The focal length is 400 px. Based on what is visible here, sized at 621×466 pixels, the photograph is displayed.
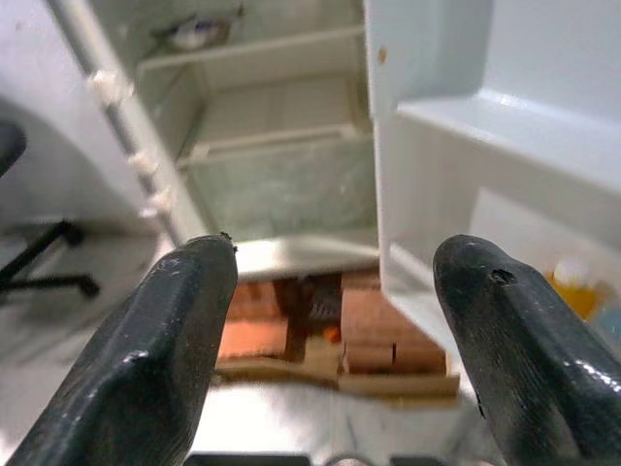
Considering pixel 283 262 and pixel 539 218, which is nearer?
pixel 539 218

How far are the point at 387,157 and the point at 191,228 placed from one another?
465mm

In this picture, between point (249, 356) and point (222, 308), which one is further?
point (249, 356)

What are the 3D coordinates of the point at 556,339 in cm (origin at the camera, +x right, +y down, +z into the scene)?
(3.7, 1.7, 6.0)

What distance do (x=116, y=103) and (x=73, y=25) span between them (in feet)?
0.353

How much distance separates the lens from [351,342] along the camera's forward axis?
0.780m

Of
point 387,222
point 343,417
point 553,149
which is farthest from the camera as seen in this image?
point 343,417

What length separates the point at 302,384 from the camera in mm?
869

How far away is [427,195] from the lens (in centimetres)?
53.5

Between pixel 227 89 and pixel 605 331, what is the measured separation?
2.693ft

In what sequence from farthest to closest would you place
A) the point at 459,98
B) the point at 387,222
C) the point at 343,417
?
the point at 343,417
the point at 387,222
the point at 459,98

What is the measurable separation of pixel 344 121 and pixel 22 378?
1.006 metres

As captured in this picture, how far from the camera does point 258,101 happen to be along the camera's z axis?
829mm

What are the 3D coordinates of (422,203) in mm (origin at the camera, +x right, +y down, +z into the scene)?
(150, -37, 540)

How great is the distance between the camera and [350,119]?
0.717m

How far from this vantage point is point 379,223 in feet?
1.811

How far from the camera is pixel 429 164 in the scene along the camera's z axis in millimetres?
498

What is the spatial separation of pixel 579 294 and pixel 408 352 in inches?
17.20

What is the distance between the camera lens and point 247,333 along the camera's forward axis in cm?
90.9

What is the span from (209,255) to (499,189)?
43.6 centimetres

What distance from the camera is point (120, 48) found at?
1.933 feet

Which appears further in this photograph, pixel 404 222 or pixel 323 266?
pixel 323 266

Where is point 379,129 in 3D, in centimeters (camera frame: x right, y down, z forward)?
(7.7, -11.6, 45.4)
